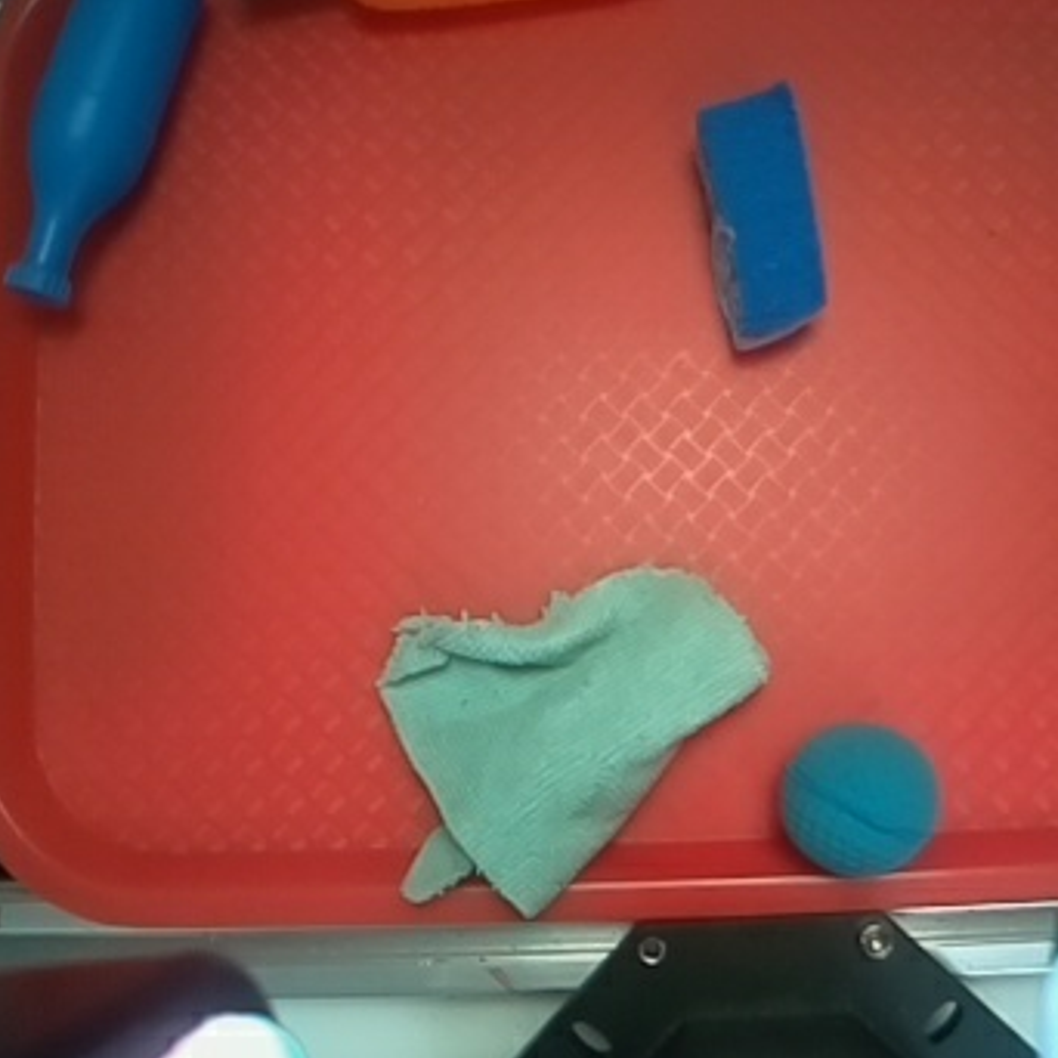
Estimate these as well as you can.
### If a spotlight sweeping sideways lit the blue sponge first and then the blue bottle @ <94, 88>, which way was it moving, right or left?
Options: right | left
left

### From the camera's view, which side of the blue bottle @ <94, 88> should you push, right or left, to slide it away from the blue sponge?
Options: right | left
right

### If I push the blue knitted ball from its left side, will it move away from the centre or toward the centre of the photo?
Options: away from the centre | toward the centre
away from the centre

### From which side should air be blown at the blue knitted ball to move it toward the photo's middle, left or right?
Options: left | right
right

